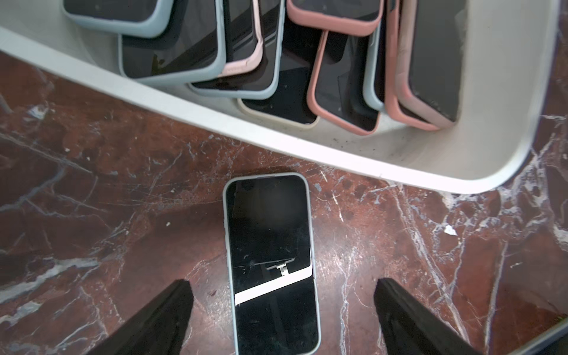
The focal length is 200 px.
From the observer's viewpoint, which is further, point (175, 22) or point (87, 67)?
point (175, 22)

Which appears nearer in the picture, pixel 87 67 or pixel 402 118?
pixel 87 67

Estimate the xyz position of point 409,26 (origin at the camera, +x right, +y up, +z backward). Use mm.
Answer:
(101, 112, -158)

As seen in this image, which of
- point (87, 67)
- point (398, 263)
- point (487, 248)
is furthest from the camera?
point (487, 248)

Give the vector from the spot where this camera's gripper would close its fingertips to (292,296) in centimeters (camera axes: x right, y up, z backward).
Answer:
(0.9, -4.6, -7.6)

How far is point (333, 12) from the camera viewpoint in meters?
0.153

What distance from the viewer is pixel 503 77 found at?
6.01 inches

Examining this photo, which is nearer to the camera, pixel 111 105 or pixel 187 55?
pixel 187 55

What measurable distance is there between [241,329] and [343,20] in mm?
243

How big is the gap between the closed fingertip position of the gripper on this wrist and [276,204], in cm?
8.1

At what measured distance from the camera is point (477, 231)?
0.225m

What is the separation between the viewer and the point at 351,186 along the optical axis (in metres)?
0.197

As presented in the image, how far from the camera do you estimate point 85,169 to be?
0.510 feet

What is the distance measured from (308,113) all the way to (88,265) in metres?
0.210

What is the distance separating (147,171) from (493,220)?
364 millimetres

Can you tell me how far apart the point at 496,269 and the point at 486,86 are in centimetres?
19.6

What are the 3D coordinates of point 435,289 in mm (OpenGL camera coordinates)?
(162, -112, -211)

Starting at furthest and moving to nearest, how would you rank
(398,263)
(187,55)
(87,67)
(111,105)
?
(398,263) > (111,105) > (187,55) > (87,67)

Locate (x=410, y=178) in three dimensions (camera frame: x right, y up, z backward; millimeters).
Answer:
(77, -1, -119)

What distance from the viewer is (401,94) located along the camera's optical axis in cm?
15.5

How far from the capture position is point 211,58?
13.2 centimetres

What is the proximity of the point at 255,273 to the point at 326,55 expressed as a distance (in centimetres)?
18.2

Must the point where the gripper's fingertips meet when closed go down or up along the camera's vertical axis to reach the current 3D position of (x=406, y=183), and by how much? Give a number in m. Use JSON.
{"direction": "up", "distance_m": 0.047}

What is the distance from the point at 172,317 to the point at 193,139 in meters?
0.126

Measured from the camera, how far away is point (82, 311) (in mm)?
152

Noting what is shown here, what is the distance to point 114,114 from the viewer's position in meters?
0.160

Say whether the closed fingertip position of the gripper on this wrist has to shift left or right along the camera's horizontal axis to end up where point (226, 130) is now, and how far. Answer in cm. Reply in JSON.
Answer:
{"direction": "left", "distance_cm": 2.8}
